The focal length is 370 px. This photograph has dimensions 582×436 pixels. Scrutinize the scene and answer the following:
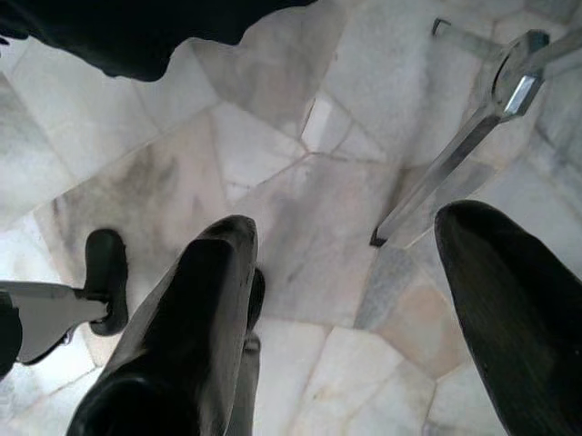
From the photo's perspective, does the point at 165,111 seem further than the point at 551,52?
Yes

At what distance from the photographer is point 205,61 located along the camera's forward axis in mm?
652

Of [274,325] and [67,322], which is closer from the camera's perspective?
[67,322]

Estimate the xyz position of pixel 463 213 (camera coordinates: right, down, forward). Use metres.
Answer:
(0.043, 0.000, 0.090)

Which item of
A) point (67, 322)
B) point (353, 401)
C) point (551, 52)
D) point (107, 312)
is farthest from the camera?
point (353, 401)

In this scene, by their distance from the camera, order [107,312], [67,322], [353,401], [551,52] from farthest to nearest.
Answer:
1. [353,401]
2. [107,312]
3. [67,322]
4. [551,52]

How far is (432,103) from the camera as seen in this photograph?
67.1 cm

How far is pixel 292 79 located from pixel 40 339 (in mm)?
542

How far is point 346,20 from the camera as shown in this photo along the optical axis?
0.655 meters

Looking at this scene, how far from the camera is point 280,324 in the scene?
27.46 inches

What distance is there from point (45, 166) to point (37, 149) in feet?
0.107

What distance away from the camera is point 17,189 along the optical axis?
661 mm

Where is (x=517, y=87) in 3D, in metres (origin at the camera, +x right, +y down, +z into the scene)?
(0.207, -0.114, 0.329)

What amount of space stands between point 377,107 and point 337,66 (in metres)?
0.104

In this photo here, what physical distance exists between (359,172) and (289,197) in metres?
0.138

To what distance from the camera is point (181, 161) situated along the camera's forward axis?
0.667 metres

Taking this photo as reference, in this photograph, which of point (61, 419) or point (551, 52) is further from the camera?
point (61, 419)

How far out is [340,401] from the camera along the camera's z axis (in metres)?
0.717

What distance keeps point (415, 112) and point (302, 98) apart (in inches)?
8.23

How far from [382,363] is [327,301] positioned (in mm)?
167

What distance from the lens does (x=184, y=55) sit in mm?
649

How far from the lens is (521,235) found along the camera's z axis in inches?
2.98

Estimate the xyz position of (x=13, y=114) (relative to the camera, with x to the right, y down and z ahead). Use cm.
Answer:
(-48.9, -17.5, 64.8)
